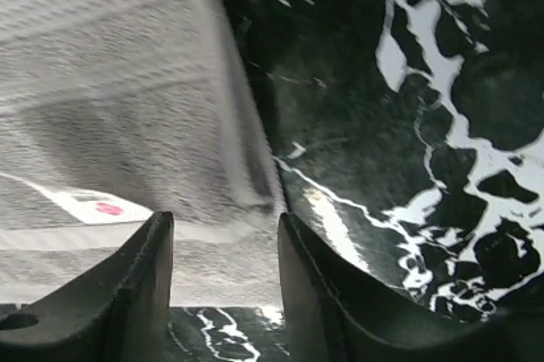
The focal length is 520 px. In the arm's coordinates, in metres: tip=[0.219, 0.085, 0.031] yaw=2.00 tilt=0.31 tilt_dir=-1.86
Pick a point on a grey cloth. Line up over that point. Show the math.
Grey cloth: at (12, 17)
Spot straight below the gripper: (243, 172)
Offset right in the picture ≈ -0.068 m
Offset up in the picture ≈ 0.049 m
Picture right, in the arm's axes = (cos(yaw), sin(yaw)) = (cos(2.00), sin(2.00)) = (-0.416, 0.909)
Picture up, in the arm's axes = (-sin(yaw), cos(yaw)) = (-0.909, -0.416)
Move = offset right × picture right + offset up × picture up = -0.068 × (-0.416, 0.909) + 0.049 × (-0.909, -0.416) = (-0.016, -0.082) m
Target = tip + move = (0.219, 0.085) + (-0.016, -0.082) = (0.203, 0.003) m
Distance to move = √((-0.016)² + (-0.082)²) = 0.084 m
Lined up already (within 0.02 m)? 0.084 ≥ 0.02, so no
